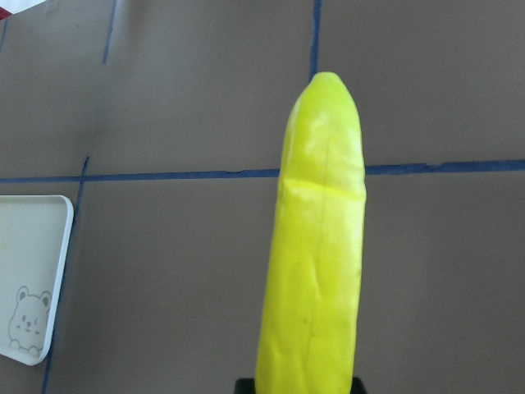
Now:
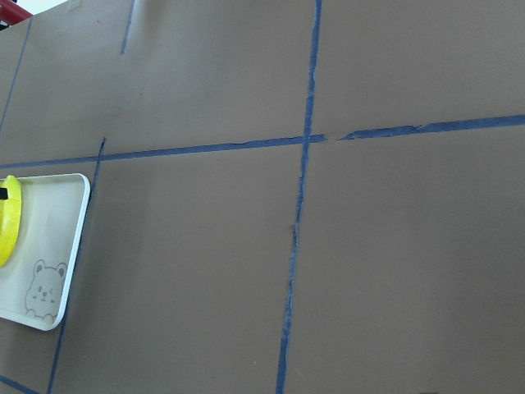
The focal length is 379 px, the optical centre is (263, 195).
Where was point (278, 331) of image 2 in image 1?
hidden
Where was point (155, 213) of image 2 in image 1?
[144, 242]
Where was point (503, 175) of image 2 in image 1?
out of view
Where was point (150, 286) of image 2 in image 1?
[141, 322]
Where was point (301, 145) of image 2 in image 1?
hidden
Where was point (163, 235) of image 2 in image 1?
[154, 268]
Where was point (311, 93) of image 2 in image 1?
hidden
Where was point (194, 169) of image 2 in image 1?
[185, 196]
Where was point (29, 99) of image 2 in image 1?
[5, 109]
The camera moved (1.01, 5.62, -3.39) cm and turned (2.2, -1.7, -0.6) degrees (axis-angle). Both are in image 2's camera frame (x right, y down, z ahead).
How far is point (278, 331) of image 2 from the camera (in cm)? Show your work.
Same point in image 1: hidden, so can't triangulate
Depth by eye ≈ 41.6 cm
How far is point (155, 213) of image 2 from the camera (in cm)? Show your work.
Same point in image 1: (144, 242)
Lens distortion: small
With the camera's turn undone = (144, 242) rotated by (-2.2, 1.7, 0.6) degrees = (155, 255)
Shift in y = 255 - 213 = 42 px
Pixels from centre = 255 - 195 = 60 px
Depth = (focal length × move down - pixels from centre × move ahead) / shift = (379 × 5.62 - 60 × (-3.39)) / 42 = (2129.98 - (-203.4)) / 42 = 2333.38 / 42 = 55.6 cm
